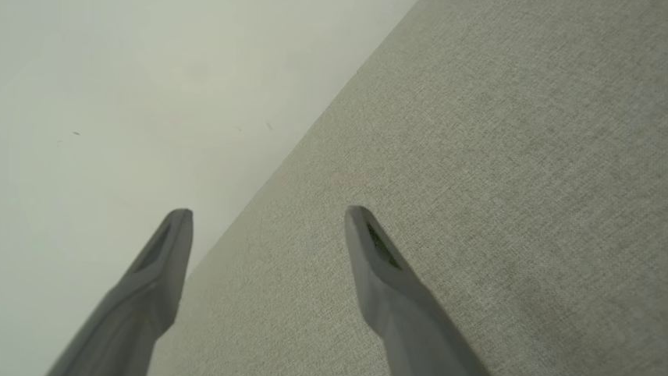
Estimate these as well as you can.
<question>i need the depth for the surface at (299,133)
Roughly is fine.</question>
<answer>approximately 62 centimetres</answer>
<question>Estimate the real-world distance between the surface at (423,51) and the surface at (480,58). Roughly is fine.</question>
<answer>approximately 7 centimetres</answer>
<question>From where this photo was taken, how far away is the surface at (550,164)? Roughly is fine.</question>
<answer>approximately 19 centimetres</answer>
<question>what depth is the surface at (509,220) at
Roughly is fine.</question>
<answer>approximately 19 centimetres</answer>
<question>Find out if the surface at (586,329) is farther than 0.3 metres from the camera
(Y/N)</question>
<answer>N</answer>
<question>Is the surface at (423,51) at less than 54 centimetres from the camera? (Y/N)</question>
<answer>Y</answer>
